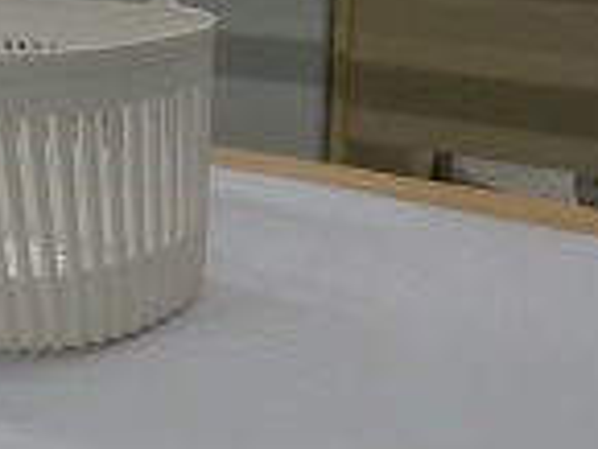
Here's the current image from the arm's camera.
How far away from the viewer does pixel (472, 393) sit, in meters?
0.278 meters.
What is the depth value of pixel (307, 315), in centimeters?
32.7 centimeters.
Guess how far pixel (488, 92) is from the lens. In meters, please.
1.471 meters.
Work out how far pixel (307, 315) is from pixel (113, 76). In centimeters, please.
11.3 centimeters.
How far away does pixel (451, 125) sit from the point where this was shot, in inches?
59.8 inches.
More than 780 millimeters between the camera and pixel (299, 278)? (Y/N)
N.
